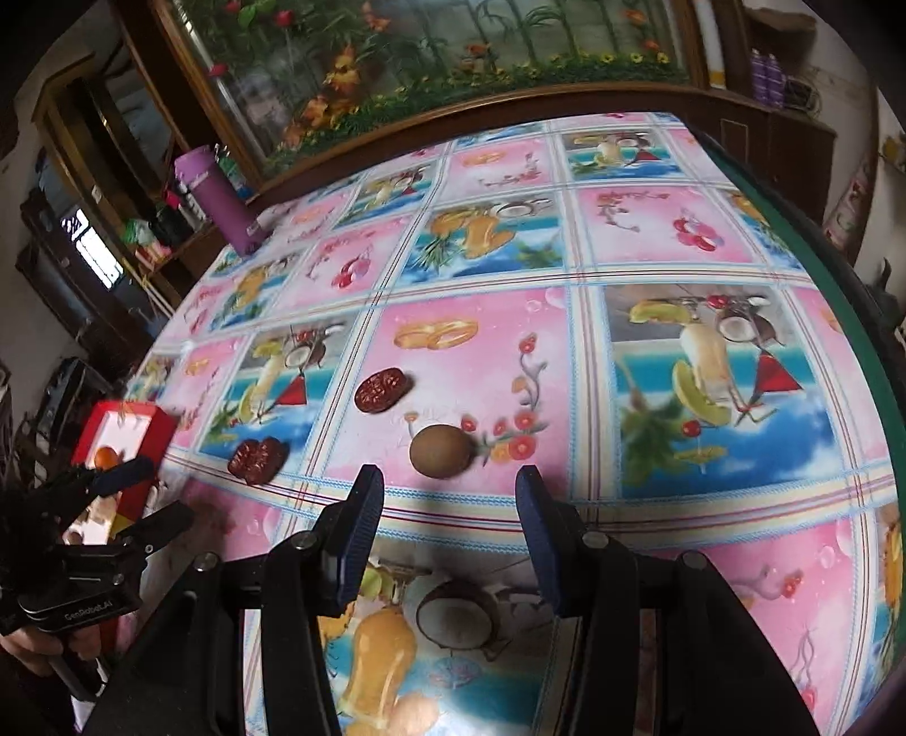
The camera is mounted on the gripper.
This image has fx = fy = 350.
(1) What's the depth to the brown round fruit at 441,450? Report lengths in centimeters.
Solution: 13.6
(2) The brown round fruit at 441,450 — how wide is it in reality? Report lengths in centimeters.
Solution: 2.5
